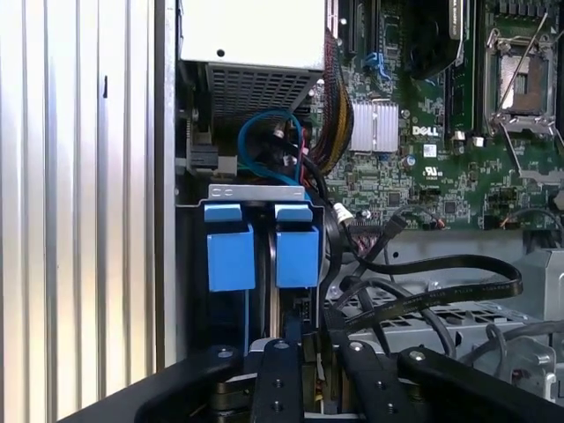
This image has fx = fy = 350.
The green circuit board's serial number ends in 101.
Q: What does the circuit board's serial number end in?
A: 101
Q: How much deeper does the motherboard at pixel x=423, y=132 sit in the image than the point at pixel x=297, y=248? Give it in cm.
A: 15.6 cm
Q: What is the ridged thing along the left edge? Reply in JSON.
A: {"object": "ridged metal panel"}
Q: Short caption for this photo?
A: Robot gripper inside an open computer
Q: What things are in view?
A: A green circuit board, a silver heatsink, a metal box with a vented side, blue plastic pieces, various cables, a ridged metal panel and a black gripper.
